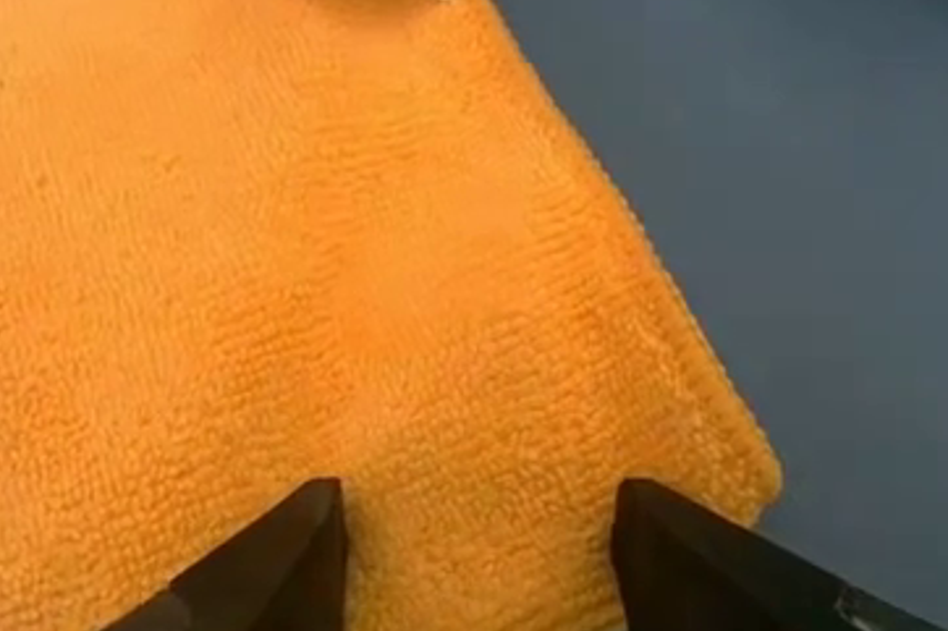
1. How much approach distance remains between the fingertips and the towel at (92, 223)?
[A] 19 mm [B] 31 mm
[B]
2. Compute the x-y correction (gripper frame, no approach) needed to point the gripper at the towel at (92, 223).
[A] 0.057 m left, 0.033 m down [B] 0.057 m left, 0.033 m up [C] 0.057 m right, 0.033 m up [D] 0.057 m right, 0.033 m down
[B]
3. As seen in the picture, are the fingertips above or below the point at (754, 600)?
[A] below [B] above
[B]
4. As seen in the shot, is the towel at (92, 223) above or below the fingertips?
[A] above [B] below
[A]
